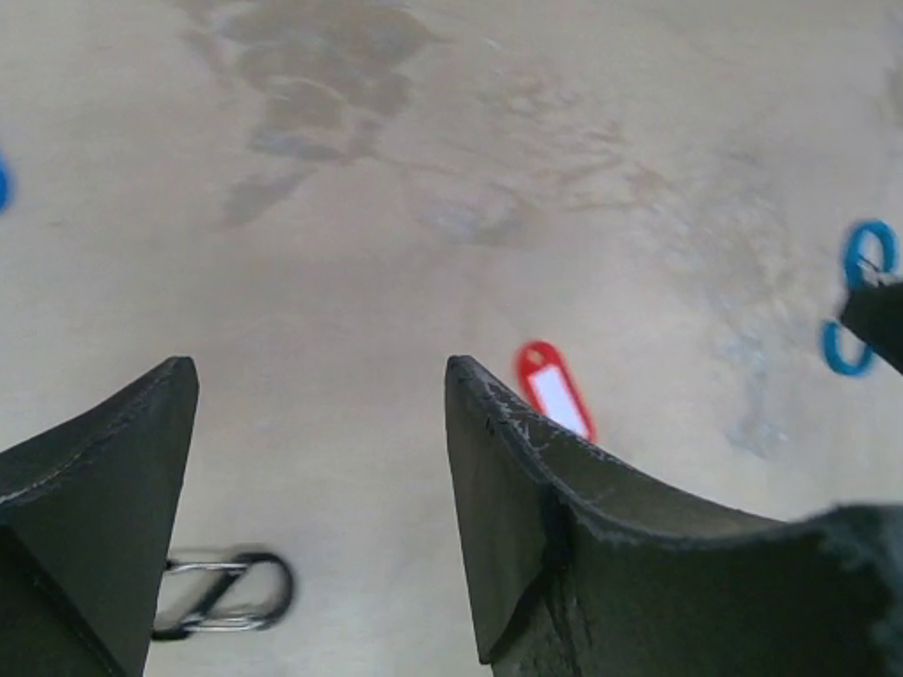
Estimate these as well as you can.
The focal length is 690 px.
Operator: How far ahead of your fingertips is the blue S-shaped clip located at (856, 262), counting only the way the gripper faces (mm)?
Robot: roughly 152 mm
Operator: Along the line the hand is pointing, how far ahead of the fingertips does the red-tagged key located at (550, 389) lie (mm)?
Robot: roughly 60 mm
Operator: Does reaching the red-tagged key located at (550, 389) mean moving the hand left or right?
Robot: right
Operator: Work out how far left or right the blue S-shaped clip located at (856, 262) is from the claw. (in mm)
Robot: right by 268 mm
